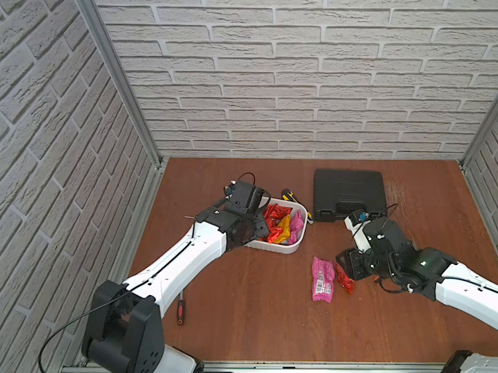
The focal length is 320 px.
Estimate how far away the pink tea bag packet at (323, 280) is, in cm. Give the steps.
True size ≈ 11.8 cm
Endpoints: (323, 258), (323, 301)
Size in pixels = 301 − 258 = 43 px
Distance from the camera = focal length × true size ÷ size in pixels = 320 × 11.8 ÷ 43 = 87.8 cm
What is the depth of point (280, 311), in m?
0.875
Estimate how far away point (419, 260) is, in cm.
58.3
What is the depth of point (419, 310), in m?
0.880
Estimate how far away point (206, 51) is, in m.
0.944
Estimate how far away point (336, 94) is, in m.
1.055
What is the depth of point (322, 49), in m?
0.940
